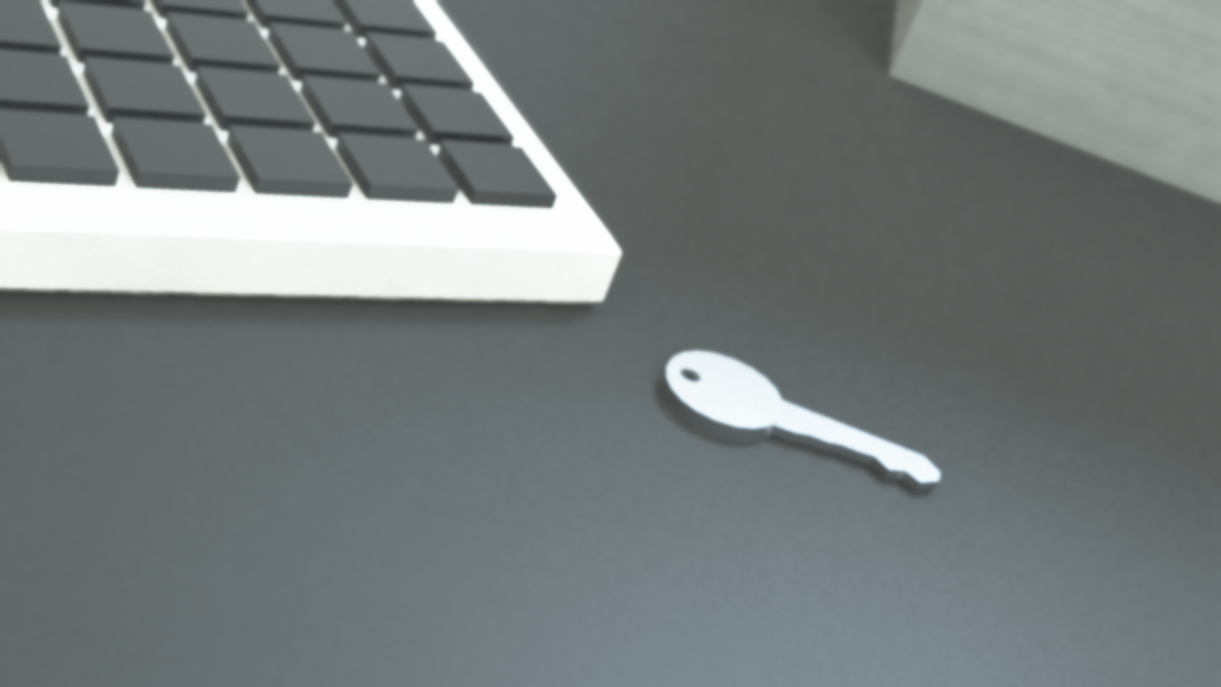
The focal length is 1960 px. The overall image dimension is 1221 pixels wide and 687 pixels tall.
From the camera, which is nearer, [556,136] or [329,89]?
[329,89]

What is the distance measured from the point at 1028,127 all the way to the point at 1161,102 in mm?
32

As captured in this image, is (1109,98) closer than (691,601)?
No

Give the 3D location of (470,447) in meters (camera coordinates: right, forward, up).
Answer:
(-0.021, 0.294, -0.016)

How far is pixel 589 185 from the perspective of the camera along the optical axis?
14.90 inches

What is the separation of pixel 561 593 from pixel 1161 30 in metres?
0.261

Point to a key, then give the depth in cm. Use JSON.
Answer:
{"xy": [762, 413], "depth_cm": 32.3}

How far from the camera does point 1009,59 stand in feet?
1.556

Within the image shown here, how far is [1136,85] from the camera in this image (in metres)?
0.472

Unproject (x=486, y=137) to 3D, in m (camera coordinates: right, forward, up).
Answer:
(-0.022, 0.343, 0.036)

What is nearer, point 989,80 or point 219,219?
point 219,219

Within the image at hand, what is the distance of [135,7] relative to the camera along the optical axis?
34.2cm

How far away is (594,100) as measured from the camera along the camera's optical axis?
412 millimetres

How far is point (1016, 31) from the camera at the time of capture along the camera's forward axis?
471mm

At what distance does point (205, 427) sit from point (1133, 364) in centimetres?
19.9

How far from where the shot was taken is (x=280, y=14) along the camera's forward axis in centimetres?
35.6

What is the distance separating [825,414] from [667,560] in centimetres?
6.0

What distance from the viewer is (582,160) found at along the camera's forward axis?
1.267 feet
